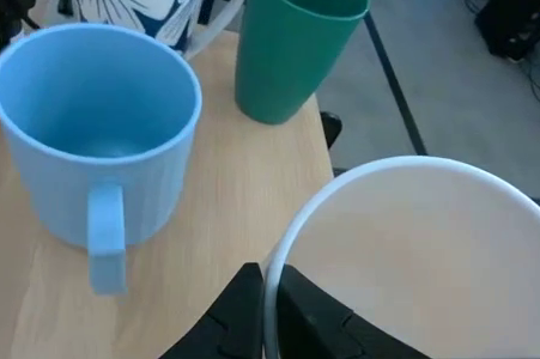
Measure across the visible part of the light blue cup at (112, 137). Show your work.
True size ≈ 10.9 cm
Endpoints: (66, 26), (153, 235)
Apparent size = √((153 - 66)² + (235 - 26)²) = 226 px
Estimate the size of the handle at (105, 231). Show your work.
True size ≈ 4.7 cm
Endpoints: (104, 183), (107, 293)
Apparent size = √((107 - 104)² + (293 - 183)²) = 110 px
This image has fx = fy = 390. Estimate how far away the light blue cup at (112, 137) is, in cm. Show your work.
Distance = focal length · true size / apparent size = 390 · 10.9 / 226 = 18.8 cm
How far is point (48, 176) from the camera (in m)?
0.156
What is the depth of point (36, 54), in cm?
17.3
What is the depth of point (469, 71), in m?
2.547
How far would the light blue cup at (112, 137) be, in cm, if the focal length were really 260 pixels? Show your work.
Distance = focal length · true size / apparent size = 260 · 10.9 / 226 = 12.5 cm
